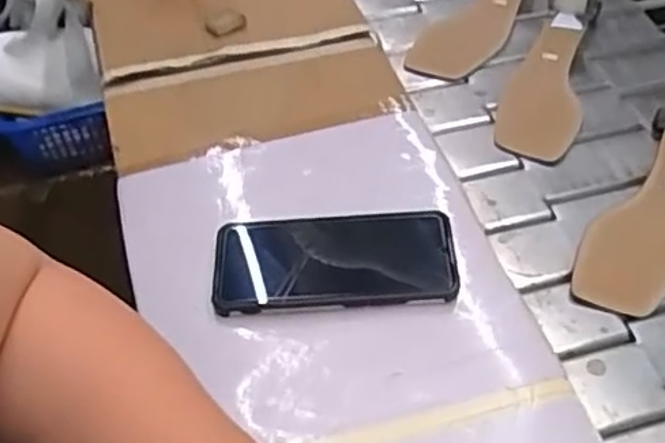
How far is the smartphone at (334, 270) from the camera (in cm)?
53.4
